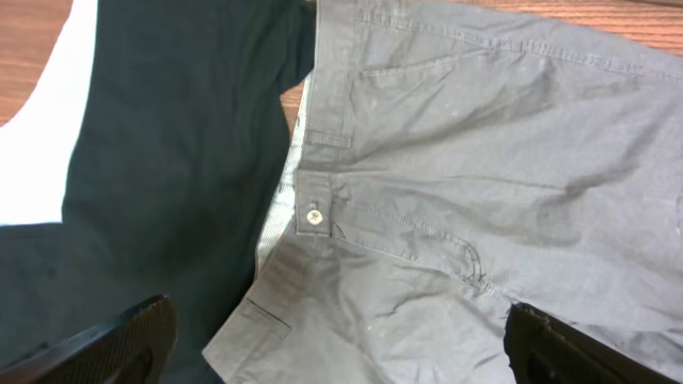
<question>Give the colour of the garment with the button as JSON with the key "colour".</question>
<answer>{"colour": "grey"}</answer>
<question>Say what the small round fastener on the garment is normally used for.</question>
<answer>Fastening clothing closed</answer>
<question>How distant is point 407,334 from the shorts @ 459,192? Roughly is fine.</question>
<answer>Estimated: 163 millimeters.</answer>
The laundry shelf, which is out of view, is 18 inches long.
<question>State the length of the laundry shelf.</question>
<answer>18 inches</answer>
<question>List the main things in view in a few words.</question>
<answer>Clothing, black and white fabric, wooden surface, gripper fingers</answer>
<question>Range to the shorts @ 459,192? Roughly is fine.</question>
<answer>Roughly 375 millimeters.</answer>
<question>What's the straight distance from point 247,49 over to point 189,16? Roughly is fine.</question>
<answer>My estimate is 65 millimeters.</answer>
